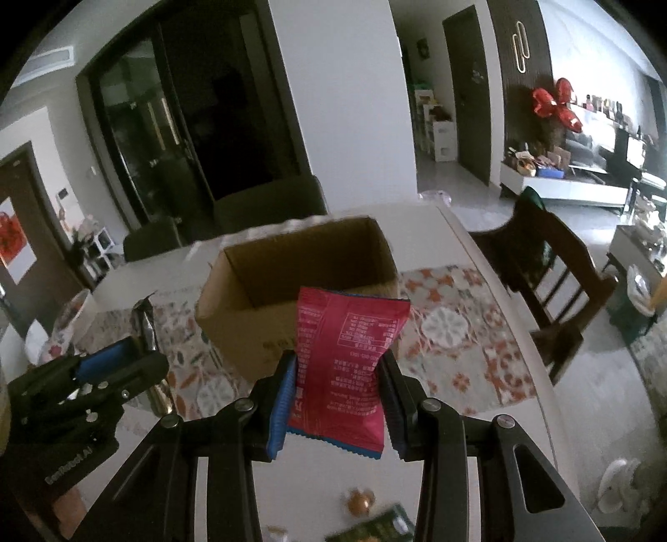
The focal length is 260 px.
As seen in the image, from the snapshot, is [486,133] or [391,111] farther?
[486,133]

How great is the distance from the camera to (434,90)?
2.80 metres

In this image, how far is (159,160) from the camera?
1.31 metres

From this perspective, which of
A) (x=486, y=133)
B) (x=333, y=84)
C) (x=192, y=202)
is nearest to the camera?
(x=333, y=84)

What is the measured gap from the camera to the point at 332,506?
0.686ft

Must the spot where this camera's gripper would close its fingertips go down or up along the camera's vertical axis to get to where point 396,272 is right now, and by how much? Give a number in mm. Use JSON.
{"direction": "up", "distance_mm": 51}

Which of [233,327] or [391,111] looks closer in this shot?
[233,327]

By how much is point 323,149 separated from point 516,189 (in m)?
1.69

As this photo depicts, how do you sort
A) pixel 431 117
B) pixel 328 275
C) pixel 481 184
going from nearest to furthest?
pixel 328 275 → pixel 481 184 → pixel 431 117

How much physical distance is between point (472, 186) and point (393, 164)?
1.61m

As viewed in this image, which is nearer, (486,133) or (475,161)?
(486,133)

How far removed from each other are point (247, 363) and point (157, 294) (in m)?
0.49

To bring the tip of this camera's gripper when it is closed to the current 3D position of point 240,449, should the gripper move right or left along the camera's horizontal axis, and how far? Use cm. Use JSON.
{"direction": "left", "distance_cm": 2.7}

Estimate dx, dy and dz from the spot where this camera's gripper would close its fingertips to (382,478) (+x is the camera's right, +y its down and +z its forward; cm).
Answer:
(4.9, 17.7, 9.7)

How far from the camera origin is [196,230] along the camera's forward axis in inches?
67.96

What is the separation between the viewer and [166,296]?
0.58m

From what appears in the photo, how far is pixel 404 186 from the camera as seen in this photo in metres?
1.40

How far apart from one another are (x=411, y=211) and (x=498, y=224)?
1611 mm

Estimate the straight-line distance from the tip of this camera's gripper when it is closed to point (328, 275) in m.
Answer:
0.28

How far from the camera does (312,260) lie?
1.258 ft

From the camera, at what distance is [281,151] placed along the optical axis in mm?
1383

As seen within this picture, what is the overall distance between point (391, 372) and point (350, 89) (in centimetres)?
138.1

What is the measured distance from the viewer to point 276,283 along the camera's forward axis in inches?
16.09

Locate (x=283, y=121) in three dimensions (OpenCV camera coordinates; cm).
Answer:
(-31.0, -95.2, 123.7)

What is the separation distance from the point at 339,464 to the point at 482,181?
10.142 feet

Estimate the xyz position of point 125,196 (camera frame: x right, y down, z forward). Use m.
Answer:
(-1.645, -0.706, 1.388)

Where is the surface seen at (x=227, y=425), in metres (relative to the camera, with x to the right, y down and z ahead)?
(-0.033, 0.041, 0.064)
